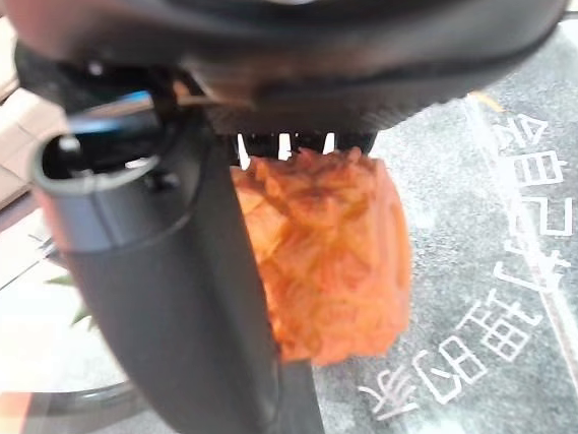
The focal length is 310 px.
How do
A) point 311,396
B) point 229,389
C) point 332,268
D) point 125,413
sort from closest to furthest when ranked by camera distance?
point 229,389, point 332,268, point 311,396, point 125,413

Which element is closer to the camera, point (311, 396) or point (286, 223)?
point (286, 223)

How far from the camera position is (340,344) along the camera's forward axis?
0.090 m

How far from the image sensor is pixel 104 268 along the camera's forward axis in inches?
1.76

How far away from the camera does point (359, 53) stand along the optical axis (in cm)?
4.5

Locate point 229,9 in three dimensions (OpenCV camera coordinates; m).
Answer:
(-0.008, -0.026, 0.038)

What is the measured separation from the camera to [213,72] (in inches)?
1.84

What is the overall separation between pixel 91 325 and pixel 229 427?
0.261m

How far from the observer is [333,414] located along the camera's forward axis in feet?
0.476

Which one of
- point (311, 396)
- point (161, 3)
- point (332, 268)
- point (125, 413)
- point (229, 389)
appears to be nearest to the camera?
point (161, 3)

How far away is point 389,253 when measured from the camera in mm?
97

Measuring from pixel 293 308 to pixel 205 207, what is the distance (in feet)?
0.164

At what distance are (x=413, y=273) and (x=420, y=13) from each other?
134 mm

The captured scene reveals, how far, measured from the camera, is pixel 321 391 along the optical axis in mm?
152

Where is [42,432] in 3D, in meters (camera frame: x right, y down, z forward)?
(-0.196, 0.171, 0.233)

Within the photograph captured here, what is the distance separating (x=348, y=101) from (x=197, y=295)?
1.70 inches

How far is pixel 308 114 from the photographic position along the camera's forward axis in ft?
0.205

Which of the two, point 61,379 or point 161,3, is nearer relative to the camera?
point 161,3

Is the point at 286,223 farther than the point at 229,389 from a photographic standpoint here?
Yes

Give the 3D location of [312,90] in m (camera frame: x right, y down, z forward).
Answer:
(0.004, -0.021, 0.052)

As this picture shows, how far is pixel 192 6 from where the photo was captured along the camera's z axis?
0.038 m

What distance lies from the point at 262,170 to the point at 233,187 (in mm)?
36

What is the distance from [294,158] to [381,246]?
0.127 ft
